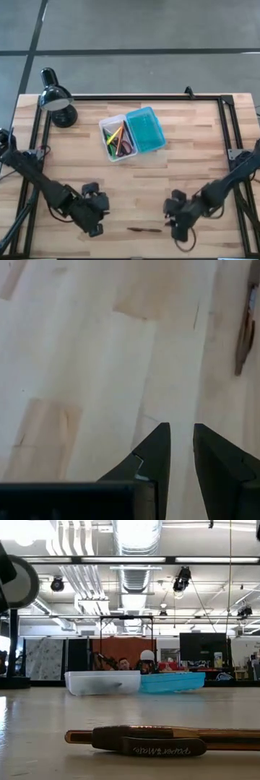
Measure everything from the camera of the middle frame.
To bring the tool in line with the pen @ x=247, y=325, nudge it right.
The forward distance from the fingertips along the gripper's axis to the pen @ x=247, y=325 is 149 mm.
